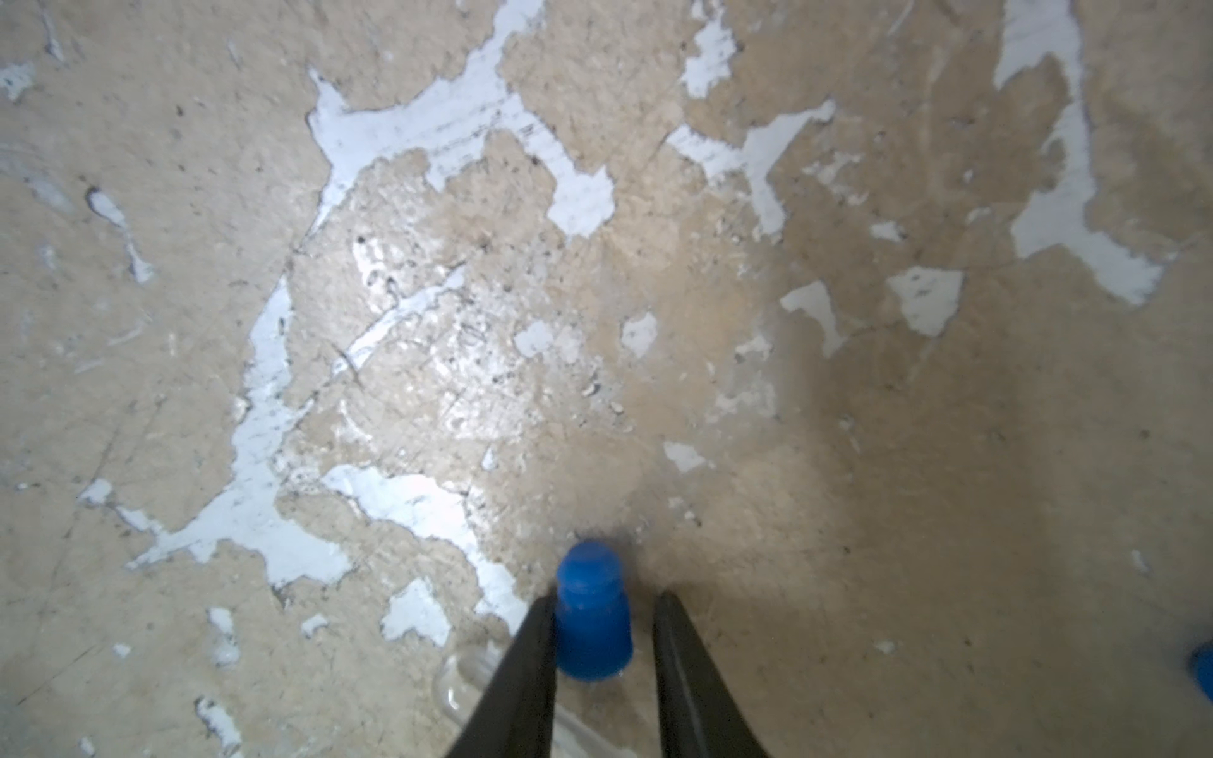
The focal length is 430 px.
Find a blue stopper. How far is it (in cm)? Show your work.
Position in the image: (591, 601)
Edge pixels: (555, 611), (629, 609)
Span in the image = sqrt((629 - 555)^2 + (611 - 609)^2) = 74 px
Real span: about 1.5 cm
Distance = focal length * real span / span in the image = 430 * 1.5 / 74 = 8.7 cm
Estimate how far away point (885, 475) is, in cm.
9.3
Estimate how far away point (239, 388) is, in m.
0.090
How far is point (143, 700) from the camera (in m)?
0.100
